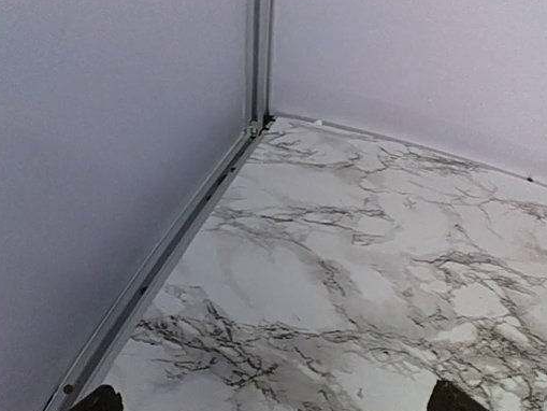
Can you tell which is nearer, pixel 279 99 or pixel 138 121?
pixel 138 121

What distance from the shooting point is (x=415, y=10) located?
398 millimetres

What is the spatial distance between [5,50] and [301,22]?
0.394 metres

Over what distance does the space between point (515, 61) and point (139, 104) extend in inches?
18.05

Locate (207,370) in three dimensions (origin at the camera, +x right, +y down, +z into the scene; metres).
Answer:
(-0.046, 0.114, 0.231)

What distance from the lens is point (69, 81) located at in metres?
0.209

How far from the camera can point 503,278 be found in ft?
0.986

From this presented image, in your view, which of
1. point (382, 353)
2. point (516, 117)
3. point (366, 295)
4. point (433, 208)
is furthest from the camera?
point (516, 117)

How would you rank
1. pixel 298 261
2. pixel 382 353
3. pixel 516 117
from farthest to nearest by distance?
pixel 516 117, pixel 298 261, pixel 382 353

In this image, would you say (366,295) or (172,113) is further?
(172,113)

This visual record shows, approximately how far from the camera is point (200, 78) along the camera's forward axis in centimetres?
38.4

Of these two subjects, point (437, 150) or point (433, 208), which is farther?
point (437, 150)

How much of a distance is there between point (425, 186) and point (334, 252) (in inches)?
6.38

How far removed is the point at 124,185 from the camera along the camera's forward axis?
30.2cm

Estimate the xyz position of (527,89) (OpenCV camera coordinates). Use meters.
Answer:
(0.347, -0.161, 0.398)

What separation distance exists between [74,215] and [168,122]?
140 mm

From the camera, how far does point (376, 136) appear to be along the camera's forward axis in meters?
0.520

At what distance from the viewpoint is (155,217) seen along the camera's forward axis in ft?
1.197

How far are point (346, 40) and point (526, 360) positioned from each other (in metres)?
0.431

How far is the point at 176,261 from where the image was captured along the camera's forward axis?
0.311 metres

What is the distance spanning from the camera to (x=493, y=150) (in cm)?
46.9

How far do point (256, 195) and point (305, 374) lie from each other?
0.647ft

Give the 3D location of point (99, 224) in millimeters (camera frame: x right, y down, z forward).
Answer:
(-144, 15, 278)
